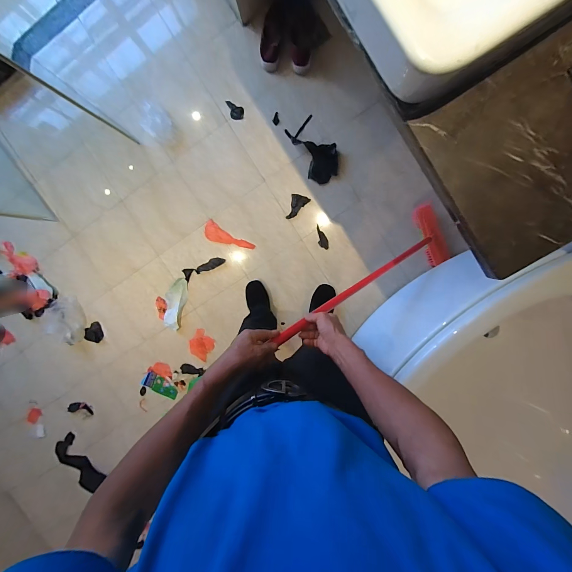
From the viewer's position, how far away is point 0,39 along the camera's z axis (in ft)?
3.393

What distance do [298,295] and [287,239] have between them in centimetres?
24.9

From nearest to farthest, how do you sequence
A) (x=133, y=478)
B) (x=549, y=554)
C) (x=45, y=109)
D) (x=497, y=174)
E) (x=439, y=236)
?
(x=549, y=554)
(x=133, y=478)
(x=497, y=174)
(x=439, y=236)
(x=45, y=109)

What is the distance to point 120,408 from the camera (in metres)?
1.300

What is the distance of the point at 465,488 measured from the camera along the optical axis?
0.819 feet

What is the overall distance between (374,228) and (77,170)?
1.246m

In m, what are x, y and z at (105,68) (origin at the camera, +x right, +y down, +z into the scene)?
(-0.757, -0.913, 1.146)

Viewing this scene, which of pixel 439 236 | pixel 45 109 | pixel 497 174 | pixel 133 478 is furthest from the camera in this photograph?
pixel 45 109

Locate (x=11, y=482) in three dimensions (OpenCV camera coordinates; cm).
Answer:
(-115.3, 82.5, 114.6)

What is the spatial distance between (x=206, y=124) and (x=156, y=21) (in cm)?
46.8

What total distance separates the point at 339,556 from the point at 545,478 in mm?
1378

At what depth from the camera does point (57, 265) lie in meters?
1.233

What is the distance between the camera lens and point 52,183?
1.142 meters

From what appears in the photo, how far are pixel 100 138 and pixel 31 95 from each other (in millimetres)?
336

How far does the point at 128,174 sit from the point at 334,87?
3.132 feet

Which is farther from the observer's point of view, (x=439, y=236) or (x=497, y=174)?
(x=439, y=236)

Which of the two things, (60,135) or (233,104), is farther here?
(60,135)

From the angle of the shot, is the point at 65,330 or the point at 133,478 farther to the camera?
the point at 65,330

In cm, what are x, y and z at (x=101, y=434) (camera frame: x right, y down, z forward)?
(-87.0, 70.0, 128.6)

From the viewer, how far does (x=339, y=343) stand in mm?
512

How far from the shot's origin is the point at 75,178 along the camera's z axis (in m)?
1.116

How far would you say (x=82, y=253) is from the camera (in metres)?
1.233

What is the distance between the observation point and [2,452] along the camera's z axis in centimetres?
115.6
